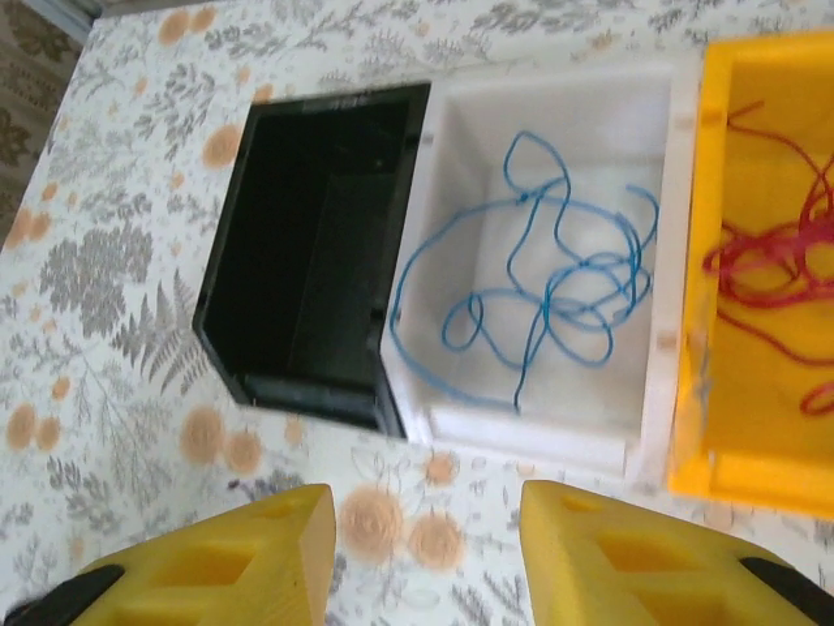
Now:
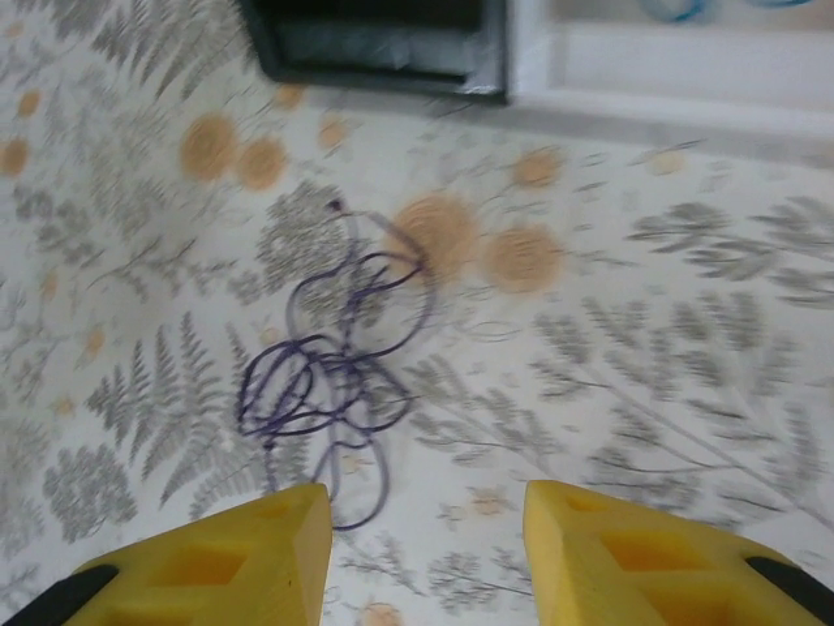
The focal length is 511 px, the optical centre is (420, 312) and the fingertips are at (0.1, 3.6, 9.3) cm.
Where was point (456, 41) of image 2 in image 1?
[365, 399]
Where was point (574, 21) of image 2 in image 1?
[433, 407]
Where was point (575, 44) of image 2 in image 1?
[439, 421]
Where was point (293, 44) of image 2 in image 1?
[256, 388]
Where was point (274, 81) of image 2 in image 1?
[245, 405]
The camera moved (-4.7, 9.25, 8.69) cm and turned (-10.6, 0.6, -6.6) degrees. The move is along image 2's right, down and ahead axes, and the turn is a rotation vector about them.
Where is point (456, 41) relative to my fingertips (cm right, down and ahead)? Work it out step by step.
Same point in image 1: (365, 399)
Lens distortion: small
Without the rotation = (365, 399) rotated by (10.6, -0.6, 6.6) degrees = (356, 297)
Disparity in y = 297 - 41 = 256 px
Pixels from centre = 297 - 312 = -15 px
Depth = (focal length · move down - pixels from centre · move ahead) / disparity = (511 · 9.25 - (-15) · 8.69) / 256 = (4726.75 - (-130.35)) / 256 = 4857.1 / 256 = 19.0 cm
Right of the camera = (x - centre x) · depth / focal length = (456 - 420) · 19.0 / 511 = 1.3 cm
Down from the camera = (y - centre y) · depth / focal length = (41 - 312) · 19.0 / 511 = -10.1 cm
From the fingertips = (right, down, depth) - fingertips = (1.3, -10.1, 19.0) - (0.1, 3.6, 9.3) = (1.2, -13.7, 9.7) cm
Would the fingertips close on that exact spot? no
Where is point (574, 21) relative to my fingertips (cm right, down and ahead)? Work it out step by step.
Same point in image 1: (433, 407)
Lens distortion: small
Without the rotation = (433, 407) rotated by (10.6, -0.6, 6.6) degrees = (422, 312)
Disparity in y = 312 - 21 = 291 px
Pixels from centre = 312 - 312 = 0 px
Depth = (focal length · move down - pixels from centre · move ahead) / disparity = (511 · 9.25 - 0 · 8.69) / 291 = (4726.75 - 0) / 291 = 4726.75 / 291 = 16.2 cm
Right of the camera = (x - centre x) · depth / focal length = (574 - 420) · 16.2 / 511 = 4.9 cm
Down from the camera = (y - centre y) · depth / focal length = (21 - 312) · 16.2 / 511 = -9.2 cm
From the fingertips = (right, down, depth) - fingertips = (4.9, -9.2, 16.2) - (0.1, 3.6, 9.3) = (4.8, -12.8, 6.9) cm
Would the fingertips close on that exact spot? no
